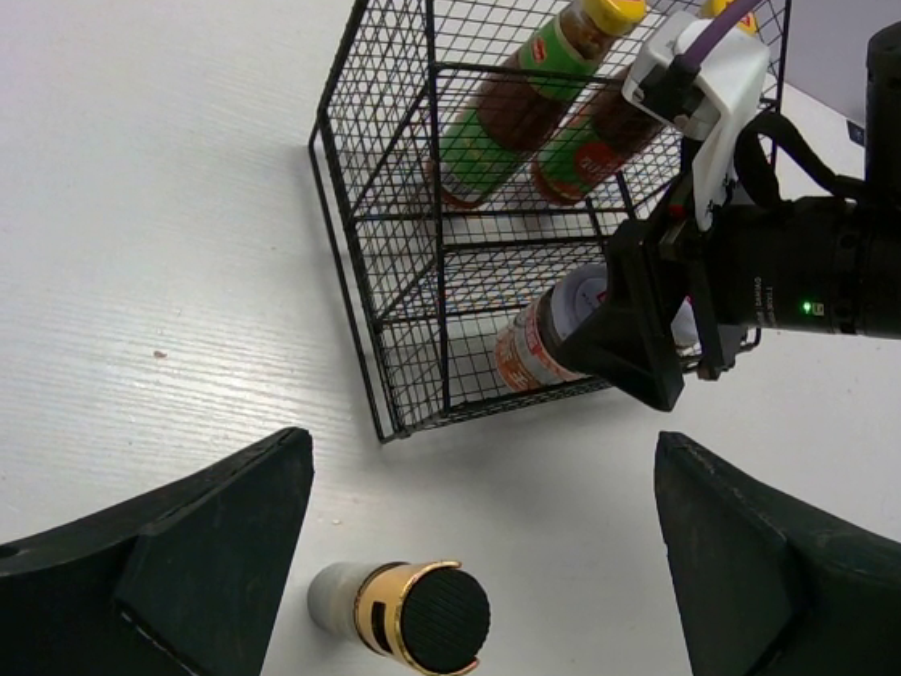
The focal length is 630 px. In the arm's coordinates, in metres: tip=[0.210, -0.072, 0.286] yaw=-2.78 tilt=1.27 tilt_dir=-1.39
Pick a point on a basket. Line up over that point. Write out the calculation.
Basket: at (438, 276)
Where the gripper would land: (268, 532)
Gap right in the picture ≈ 0.040 m
Gap up in the picture ≈ 0.111 m
Picture right, in the arm's axes = (cos(yaw), sin(yaw)) = (cos(-2.78), sin(-2.78)) = (-0.935, -0.354)
Picture up, in the arm's axes = (-sin(yaw), cos(yaw)) = (0.354, -0.935)
Move = gap right * picture right + gap up * picture up = 0.040 * (-0.935, -0.354) + 0.111 * (0.354, -0.935) = (0.002, -0.118) m
New position = tip + move = (0.210, -0.072) + (0.002, -0.118) = (0.212, -0.190) m
Length of the move = sqrt(0.002^2 + (-0.118)^2) = 0.118 m
Lined up before the move (within 0.02 m)? 0.118 >= 0.02, so no
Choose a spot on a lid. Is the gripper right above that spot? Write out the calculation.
Lid: at (620, 7)
Where the gripper would land: (268, 532)
Gap right in the picture ≈ 0.092 m
Gap up in the picture ≈ 0.230 m
Picture right, in the arm's axes = (cos(yaw), sin(yaw)) = (cos(-2.78), sin(-2.78)) = (-0.935, -0.354)
Picture up, in the arm's axes = (-sin(yaw), cos(yaw)) = (0.354, -0.935)
Move = gap right * picture right + gap up * picture up = 0.092 * (-0.935, -0.354) + 0.230 * (0.354, -0.935) = (-0.005, -0.248) m
New position = tip + move = (0.210, -0.072) + (-0.005, -0.248) = (0.205, -0.320) m
Length of the move = sqrt((-0.005)^2 + (-0.248)^2) = 0.248 m
Lined up (within 0.02 m)? 0.248 >= 0.02, so no
